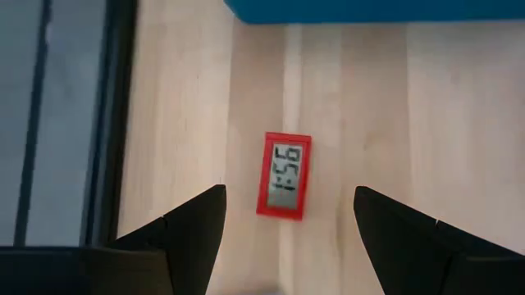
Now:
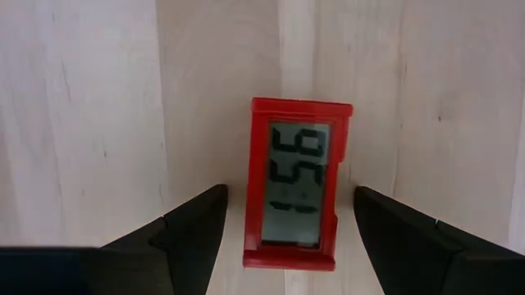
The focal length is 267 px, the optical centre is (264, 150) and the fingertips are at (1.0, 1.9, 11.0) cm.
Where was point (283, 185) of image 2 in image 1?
[278, 175]
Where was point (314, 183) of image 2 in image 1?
[294, 174]
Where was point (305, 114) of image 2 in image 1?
[290, 140]
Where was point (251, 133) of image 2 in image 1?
[264, 146]
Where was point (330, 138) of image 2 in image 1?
[302, 152]
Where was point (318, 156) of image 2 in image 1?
[296, 161]
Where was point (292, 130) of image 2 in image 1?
[284, 148]
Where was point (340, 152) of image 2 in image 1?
[306, 160]
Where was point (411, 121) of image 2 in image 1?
[349, 148]
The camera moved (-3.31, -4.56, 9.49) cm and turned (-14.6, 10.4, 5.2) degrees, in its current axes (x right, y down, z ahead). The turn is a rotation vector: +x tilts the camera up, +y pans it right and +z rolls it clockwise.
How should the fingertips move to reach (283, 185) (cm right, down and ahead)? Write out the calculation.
Match in image 1: (278, 175)
Lens distortion: small
Corrected for the turn = (278, 175) rotated by (14.6, -10.4, -5.2) degrees = (228, 107)
Parallax in y = 107 − 185 = -78 px
Pixels from centre = 107 − 150 = -43 px
Depth = (focal length × move down − pixels from centre × move ahead) / parallax = (267 × (-4.56) − (-43) × 9.49) / (-78) = (-1217.52 − (-408.07)) / (-78) = -809.45 / (-78) = 10.4 cm
Right of the camera = (x − centre x) × depth / focal length = (283 − 264) × 10.4 / 267 = 0.7 cm
Down from the camera = (y − centre y) × depth / focal length = (185 − 150) × 10.4 / 267 = 1.4 cm
From the fingertips = (right, down, depth) − fingertips = (0.7, 1.4, 10.4) − (1.0, 1.9, 11.0) = (-0.3, -0.5, -0.6) cm
Between the fingers? yes
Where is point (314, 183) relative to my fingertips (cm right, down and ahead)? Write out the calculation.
Match in image 1: (294, 174)
Lens distortion: small
Corrected for the turn = (294, 174) rotated by (14.6, -10.4, -5.2) degrees = (244, 105)
Parallax in y = 105 − 183 = -78 px
Pixels from centre = 105 − 150 = -45 px
Depth = (focal length × move down − pixels from centre × move ahead) / parallax = (267 × (-4.56) − (-45) × 9.49) / (-78) = (-1217.52 − (-427.05)) / (-78) = -790.47 / (-78) = 10.1 cm
Right of the camera = (x − centre x) × depth / focal length = (314 − 264) × 10.1 / 267 = 1.9 cm
Down from the camera = (y − centre y) × depth / focal length = (183 − 150) × 10.1 / 267 = 1.2 cm
From the fingertips = (right, down, depth) − fingertips = (1.9, 1.2, 10.1) − (1.0, 1.9, 11.0) = (0.9, -0.7, -0.9) cm
Between the fingers? yes
